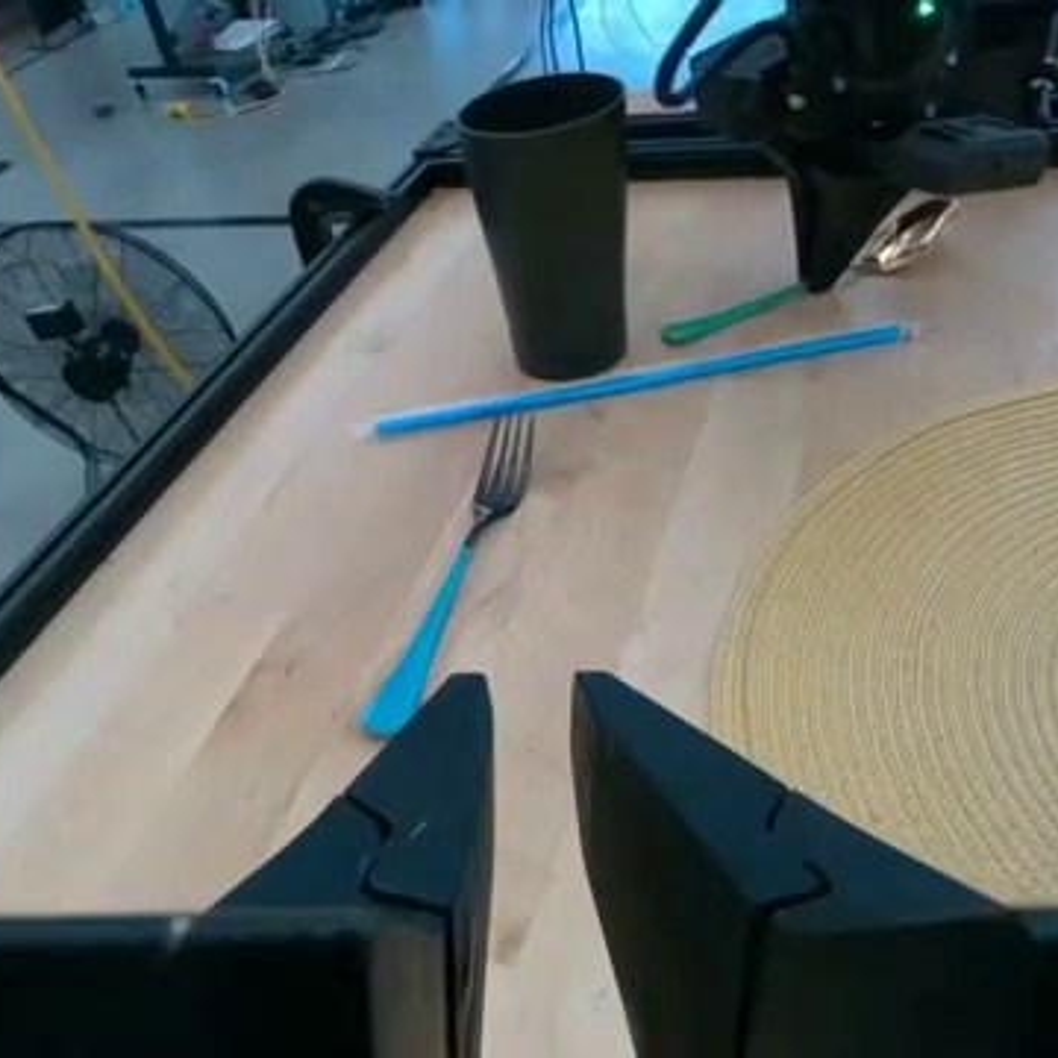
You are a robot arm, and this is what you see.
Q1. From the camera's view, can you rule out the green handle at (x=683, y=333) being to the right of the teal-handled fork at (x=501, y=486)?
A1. no

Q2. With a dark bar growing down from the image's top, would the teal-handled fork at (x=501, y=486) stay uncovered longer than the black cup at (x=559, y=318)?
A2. yes

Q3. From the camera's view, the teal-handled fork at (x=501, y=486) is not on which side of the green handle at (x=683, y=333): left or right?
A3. right

